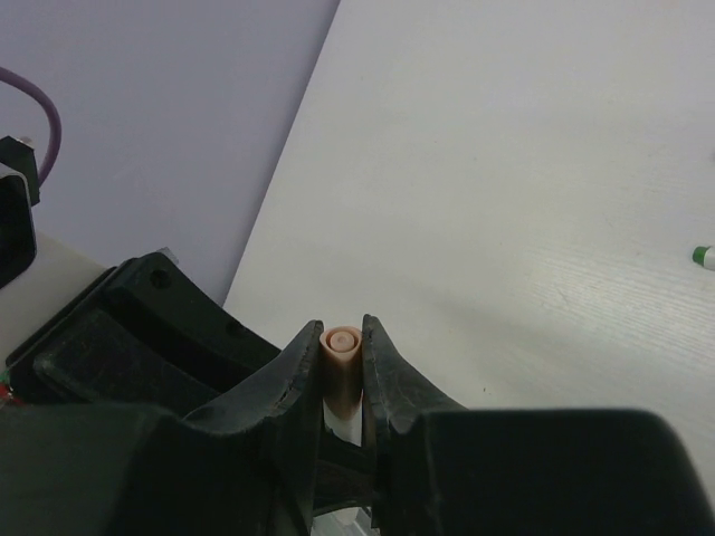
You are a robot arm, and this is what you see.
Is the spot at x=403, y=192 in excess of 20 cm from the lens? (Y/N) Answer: Y
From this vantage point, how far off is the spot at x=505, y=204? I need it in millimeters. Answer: ~378 mm
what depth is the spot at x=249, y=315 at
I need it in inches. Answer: ~26.4 in
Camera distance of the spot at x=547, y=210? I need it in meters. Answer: ~0.347 m
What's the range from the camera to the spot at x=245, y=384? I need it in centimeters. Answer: ~9.1 cm
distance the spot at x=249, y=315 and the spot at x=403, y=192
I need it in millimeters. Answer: ~326 mm
